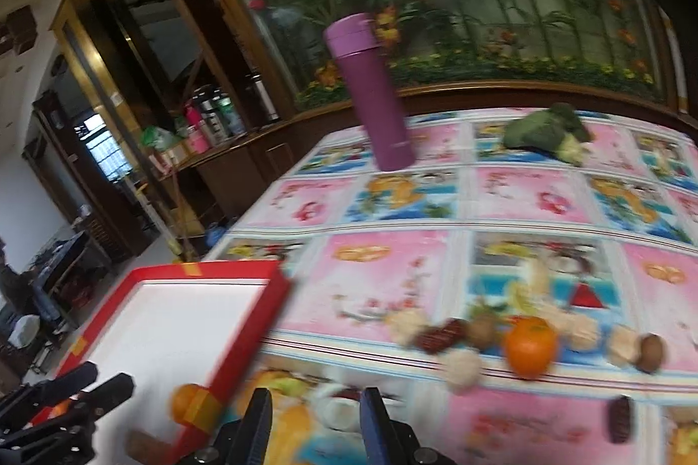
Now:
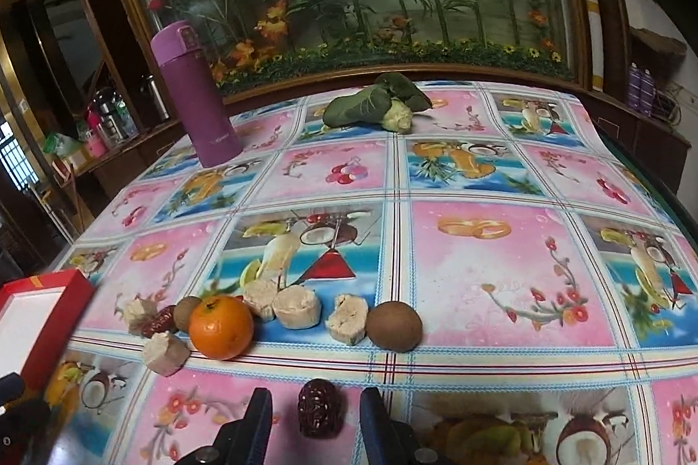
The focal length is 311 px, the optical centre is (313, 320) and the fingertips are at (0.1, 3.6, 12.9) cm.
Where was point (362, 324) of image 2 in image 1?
[634, 351]
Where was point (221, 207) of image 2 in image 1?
[441, 217]
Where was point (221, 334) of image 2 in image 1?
[543, 354]
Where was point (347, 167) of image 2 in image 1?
[549, 195]
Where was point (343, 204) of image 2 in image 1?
[570, 236]
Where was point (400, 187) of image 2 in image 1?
[606, 226]
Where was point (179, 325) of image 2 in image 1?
[473, 341]
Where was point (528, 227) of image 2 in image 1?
[694, 275]
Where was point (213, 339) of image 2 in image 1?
[537, 358]
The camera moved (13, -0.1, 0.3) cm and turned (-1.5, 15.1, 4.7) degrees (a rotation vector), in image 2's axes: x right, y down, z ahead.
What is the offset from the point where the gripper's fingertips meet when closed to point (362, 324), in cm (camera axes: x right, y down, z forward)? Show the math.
In image 1: (634, 351)
Lens distortion: too large to triangulate
Depth ~ 14.5 cm
Right of the camera = (x - centre x) * depth / focal length = (362 - 313) * 14.5 / 311 = 2.3 cm
Down from the camera = (y - centre y) * depth / focal length = (324 - 320) * 14.5 / 311 = 0.2 cm
From the fingertips = (right, down, depth) - fingertips = (2.3, 0.2, 14.5) - (0.1, 3.6, 12.9) = (2.2, -3.4, 1.6) cm
Would closing now pinch that exact spot? no
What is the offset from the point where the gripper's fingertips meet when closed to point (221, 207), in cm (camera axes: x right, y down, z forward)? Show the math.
In image 1: (441, 217)
Lens distortion: too large to triangulate
Depth ~ 28.4 cm
Right of the camera ~ -9.1 cm
Down from the camera ~ -11.1 cm
From the fingertips = (right, down, depth) - fingertips = (-9.1, -11.1, 28.4) - (0.1, 3.6, 12.9) = (-9.2, -14.7, 15.5) cm
Would closing now pinch that exact spot? no
